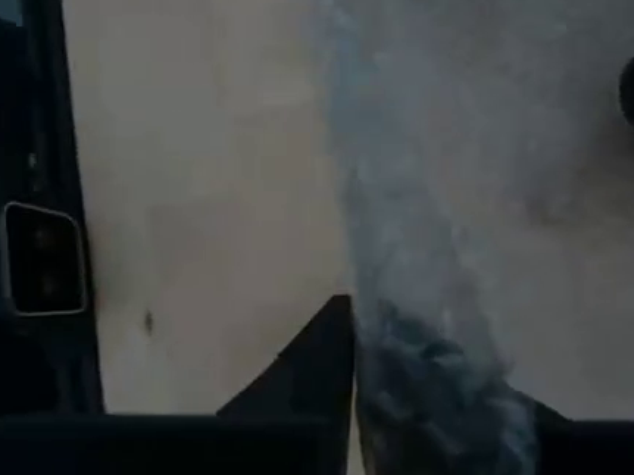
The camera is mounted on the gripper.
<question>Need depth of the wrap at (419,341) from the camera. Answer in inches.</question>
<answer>3.2 in.</answer>
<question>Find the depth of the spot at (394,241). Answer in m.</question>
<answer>0.210 m.</answer>
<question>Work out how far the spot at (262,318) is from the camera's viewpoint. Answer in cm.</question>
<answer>21.0 cm.</answer>
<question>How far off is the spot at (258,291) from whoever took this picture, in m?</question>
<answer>0.212 m.</answer>
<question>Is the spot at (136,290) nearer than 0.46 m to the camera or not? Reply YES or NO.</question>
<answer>YES.</answer>
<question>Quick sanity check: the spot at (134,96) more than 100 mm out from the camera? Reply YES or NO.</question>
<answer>YES.</answer>
